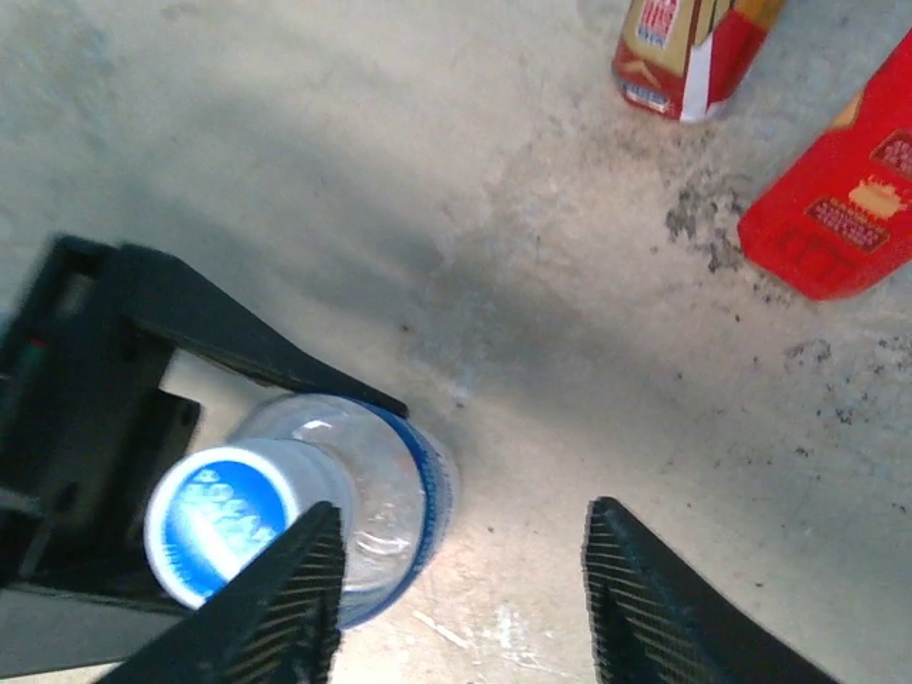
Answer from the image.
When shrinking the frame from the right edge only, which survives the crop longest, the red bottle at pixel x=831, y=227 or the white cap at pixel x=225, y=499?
the white cap
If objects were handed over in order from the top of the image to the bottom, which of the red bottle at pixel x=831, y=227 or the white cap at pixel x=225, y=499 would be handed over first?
the red bottle
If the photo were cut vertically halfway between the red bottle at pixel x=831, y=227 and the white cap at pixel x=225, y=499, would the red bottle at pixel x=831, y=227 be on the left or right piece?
right
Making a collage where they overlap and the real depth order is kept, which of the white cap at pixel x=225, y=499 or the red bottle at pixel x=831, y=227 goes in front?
the white cap
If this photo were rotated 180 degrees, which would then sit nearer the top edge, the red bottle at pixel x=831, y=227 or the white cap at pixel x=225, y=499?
the white cap
